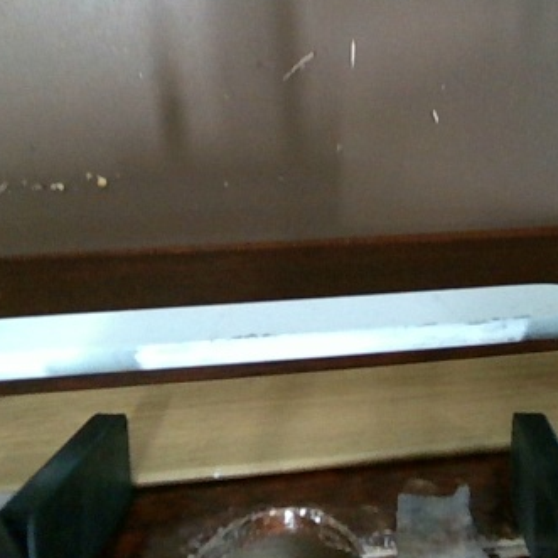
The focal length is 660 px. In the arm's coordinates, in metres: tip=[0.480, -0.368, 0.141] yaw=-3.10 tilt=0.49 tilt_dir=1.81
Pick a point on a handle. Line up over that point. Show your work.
Handle: at (81, 344)
Where the gripper would land: (302, 146)
Gap right in the image ~ -0.053 m
Gap up in the image ~ 0.031 m (measured parallel to the ground, though from here the point appears below the landing spot)
Image right, in the arm's axes = (cos(yaw), sin(yaw)) = (cos(-3.10), sin(-3.10)) = (-0.999, -0.042)
Image up, in the arm's axes = (-sin(yaw), cos(yaw)) = (0.042, -0.999)
Move = gap right * image right + gap up * image up = -0.053 * (-0.999, -0.042) + 0.031 * (0.042, -0.999) = (0.054, -0.029) m
Goal = tip + move = (0.480, -0.368) + (0.054, -0.029) = (0.534, -0.397) m
Distance to move = sqrt(0.054**2 + (-0.029)**2) = 0.061 m
Lined up already (within 0.02 m)? 0.061 >= 0.02, so no
